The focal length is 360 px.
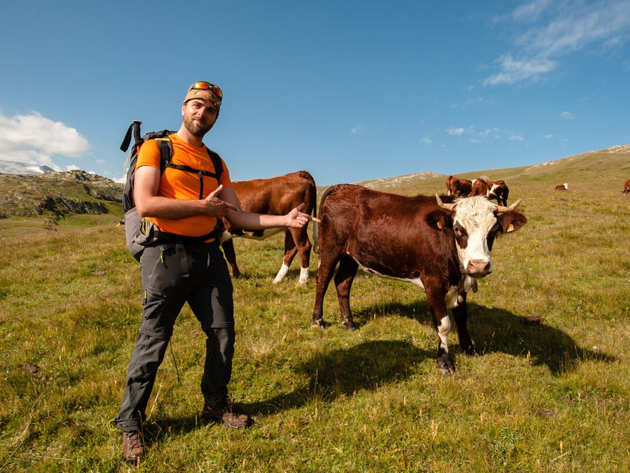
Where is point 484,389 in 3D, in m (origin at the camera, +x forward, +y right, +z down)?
(4.84, 2.23, 2.03)

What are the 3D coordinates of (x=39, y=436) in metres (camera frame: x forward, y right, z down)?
(3.69, -2.98, 2.16)

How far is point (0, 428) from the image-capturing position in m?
3.77

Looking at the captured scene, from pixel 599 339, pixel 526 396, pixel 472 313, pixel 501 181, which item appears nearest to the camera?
pixel 526 396

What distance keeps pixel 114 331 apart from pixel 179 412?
9.05 feet

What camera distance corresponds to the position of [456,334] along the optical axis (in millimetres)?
6739

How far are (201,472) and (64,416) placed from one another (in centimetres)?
191

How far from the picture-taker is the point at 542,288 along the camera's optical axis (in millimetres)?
8808

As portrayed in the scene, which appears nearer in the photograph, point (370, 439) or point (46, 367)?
point (370, 439)

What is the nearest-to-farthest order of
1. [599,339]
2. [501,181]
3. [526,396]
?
1. [526,396]
2. [599,339]
3. [501,181]

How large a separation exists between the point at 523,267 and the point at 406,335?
6.32m

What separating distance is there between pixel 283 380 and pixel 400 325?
114 inches

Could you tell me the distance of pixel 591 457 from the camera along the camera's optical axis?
376 centimetres

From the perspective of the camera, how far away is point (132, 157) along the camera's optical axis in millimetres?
3628

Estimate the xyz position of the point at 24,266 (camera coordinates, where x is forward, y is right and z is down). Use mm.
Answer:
(10430, -8848, 914)

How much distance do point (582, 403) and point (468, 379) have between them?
1324mm

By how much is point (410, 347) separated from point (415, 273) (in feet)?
4.12

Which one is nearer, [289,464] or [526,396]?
[289,464]

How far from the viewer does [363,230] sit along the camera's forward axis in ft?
22.0

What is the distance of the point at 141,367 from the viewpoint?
3441 mm

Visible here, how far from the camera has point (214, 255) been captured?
3.75m

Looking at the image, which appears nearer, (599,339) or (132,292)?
(599,339)

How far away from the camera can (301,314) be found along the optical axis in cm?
735
